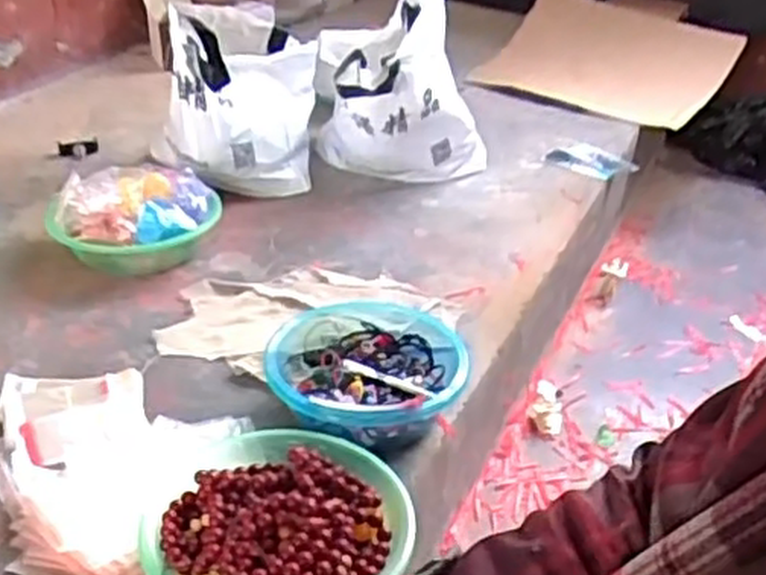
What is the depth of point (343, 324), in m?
0.99
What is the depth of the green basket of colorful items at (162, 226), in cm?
124.9
